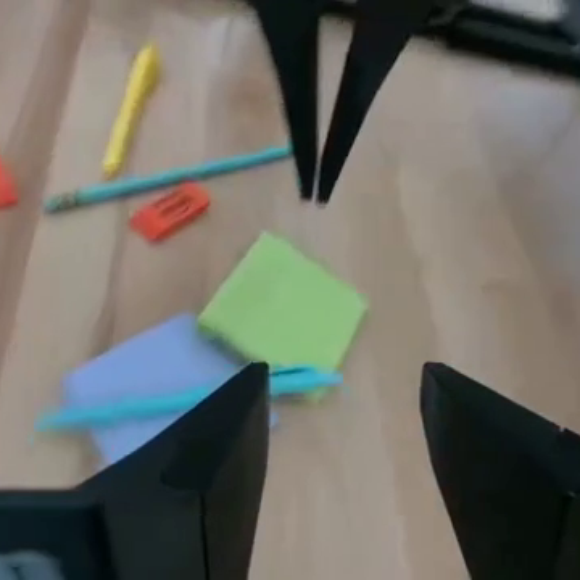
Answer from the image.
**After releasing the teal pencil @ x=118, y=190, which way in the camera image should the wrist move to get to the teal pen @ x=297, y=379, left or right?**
right

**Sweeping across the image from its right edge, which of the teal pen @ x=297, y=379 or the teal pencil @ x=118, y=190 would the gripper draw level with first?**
the teal pen

